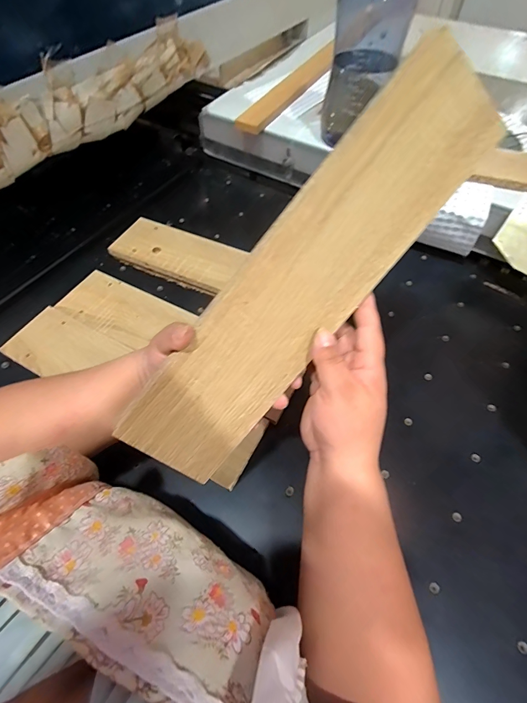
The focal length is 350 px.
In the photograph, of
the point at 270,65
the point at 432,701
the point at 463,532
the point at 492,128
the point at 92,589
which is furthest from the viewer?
the point at 270,65

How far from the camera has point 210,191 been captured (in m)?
0.684

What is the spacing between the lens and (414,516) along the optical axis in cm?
37.8

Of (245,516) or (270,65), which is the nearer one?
(245,516)

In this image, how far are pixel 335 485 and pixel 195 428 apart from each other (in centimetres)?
11.9

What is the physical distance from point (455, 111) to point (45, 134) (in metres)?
0.477

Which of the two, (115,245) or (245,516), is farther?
(115,245)

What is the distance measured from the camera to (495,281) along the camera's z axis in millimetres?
568

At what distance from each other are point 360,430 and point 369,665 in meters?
0.148

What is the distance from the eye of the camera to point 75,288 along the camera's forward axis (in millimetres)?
537

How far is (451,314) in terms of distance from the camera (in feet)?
1.716

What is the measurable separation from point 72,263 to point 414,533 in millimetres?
625

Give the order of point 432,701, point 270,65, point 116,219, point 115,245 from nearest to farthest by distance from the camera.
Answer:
1. point 432,701
2. point 115,245
3. point 116,219
4. point 270,65

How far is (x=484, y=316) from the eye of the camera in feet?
1.692

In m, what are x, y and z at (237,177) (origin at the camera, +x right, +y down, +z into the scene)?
(-0.055, -0.360, 0.722)

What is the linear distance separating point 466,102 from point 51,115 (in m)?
0.477

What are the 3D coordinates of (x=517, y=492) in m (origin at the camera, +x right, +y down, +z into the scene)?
(0.287, 0.159, 0.393)

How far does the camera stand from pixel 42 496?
0.750 ft

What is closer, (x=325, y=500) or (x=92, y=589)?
(x=92, y=589)

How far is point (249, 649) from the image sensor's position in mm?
202

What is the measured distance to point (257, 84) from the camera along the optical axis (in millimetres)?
685

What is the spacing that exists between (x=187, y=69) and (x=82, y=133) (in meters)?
0.220

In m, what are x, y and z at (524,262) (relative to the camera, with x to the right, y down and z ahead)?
(0.374, -0.127, 0.499)
